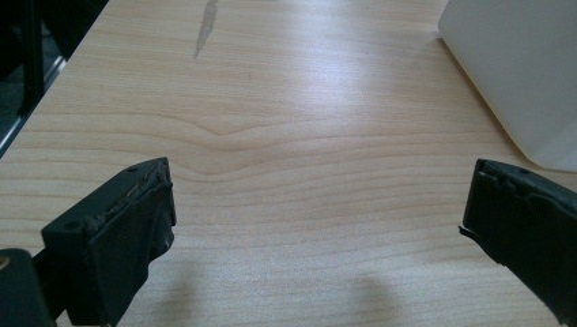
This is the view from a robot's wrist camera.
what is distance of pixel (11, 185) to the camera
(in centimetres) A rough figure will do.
12
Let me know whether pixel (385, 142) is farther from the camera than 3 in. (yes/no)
yes
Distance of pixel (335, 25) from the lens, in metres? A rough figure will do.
0.24
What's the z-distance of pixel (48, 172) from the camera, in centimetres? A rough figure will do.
12
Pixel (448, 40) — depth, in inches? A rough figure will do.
9
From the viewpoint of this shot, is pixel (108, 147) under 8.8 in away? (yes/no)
yes
